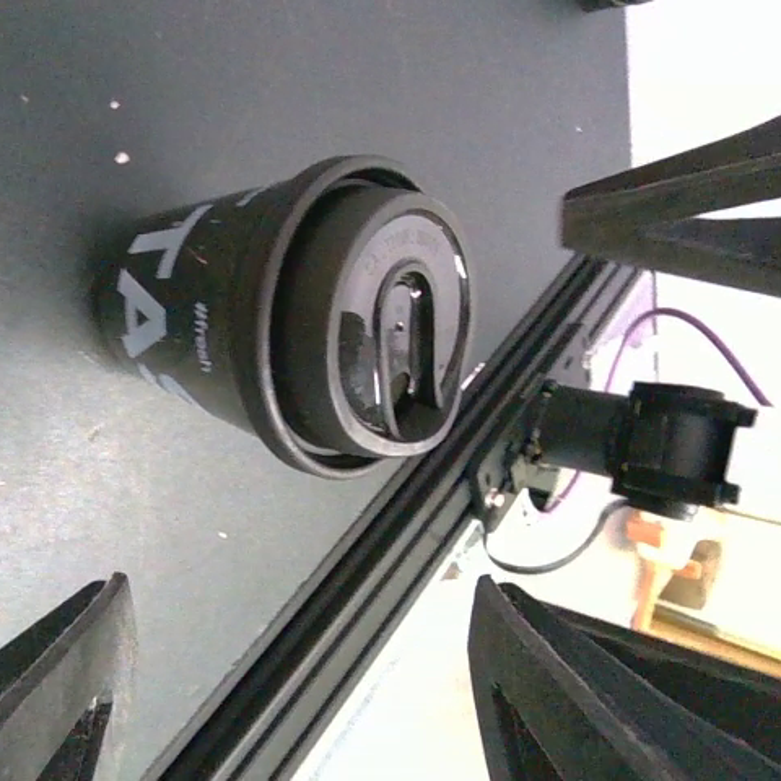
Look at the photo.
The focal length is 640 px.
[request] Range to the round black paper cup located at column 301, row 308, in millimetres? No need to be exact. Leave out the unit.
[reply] 150
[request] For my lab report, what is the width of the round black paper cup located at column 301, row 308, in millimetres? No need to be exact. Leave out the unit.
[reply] 105
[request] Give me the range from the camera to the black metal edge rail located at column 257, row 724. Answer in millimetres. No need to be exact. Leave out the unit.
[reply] 323
